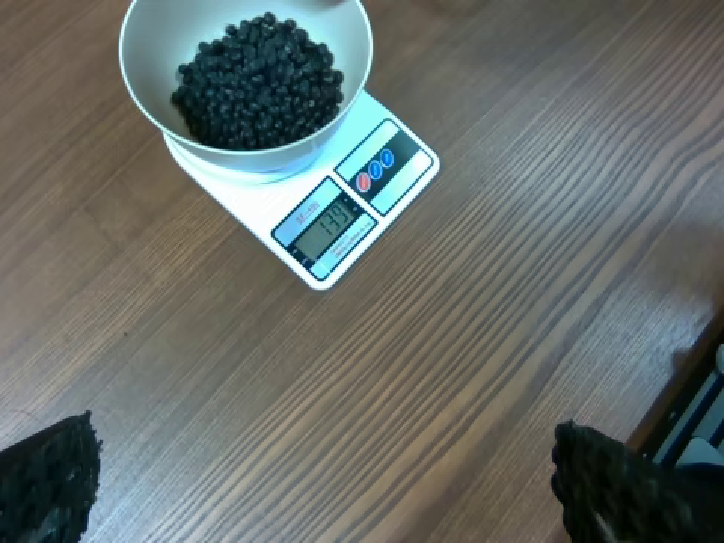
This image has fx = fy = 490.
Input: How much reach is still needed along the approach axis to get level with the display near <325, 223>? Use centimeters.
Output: 28.9 centimeters from the fingertips.
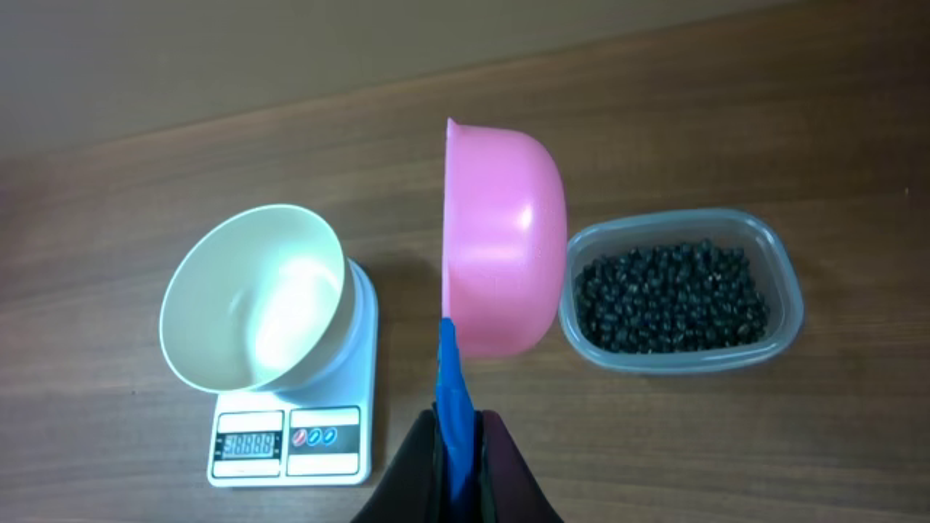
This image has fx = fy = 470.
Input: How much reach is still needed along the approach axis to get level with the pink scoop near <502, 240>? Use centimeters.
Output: 3.1 centimeters from the fingertips.
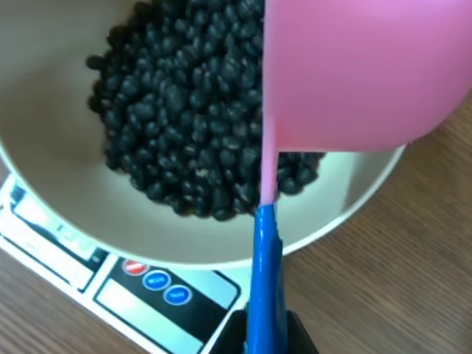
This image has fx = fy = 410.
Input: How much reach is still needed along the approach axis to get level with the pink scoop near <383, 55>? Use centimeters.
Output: 1.0 centimeters from the fingertips.
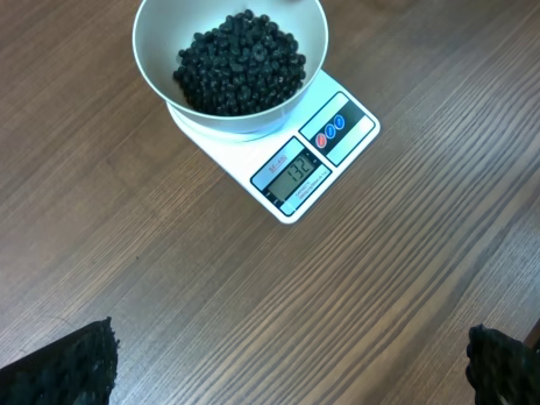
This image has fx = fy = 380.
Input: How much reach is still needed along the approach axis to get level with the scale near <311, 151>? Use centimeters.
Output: 30.4 centimeters from the fingertips.
